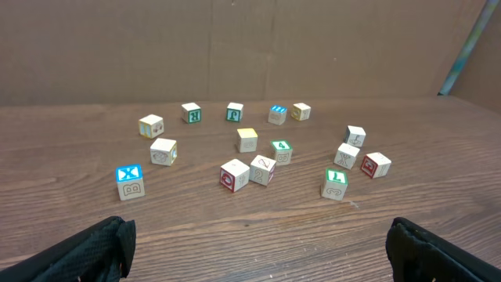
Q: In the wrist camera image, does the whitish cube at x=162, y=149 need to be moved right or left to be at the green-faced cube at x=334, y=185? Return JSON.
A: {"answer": "right"}
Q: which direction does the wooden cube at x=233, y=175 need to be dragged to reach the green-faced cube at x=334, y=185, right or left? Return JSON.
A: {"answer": "right"}
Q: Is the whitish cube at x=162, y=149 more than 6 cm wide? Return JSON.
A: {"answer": false}
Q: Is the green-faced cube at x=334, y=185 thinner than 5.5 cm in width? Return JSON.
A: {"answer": true}
